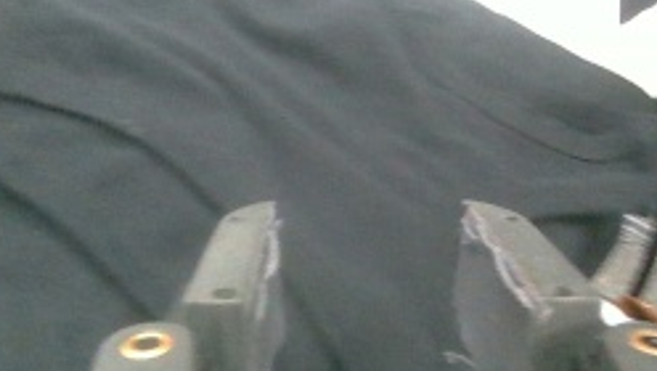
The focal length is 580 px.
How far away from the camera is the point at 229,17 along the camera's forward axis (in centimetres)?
31.6

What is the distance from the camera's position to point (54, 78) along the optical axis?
0.253 meters

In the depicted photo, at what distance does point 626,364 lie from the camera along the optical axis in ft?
0.201

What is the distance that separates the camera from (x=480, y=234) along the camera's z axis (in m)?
0.090

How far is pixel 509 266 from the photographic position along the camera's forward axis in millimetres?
80

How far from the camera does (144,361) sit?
6.3 cm
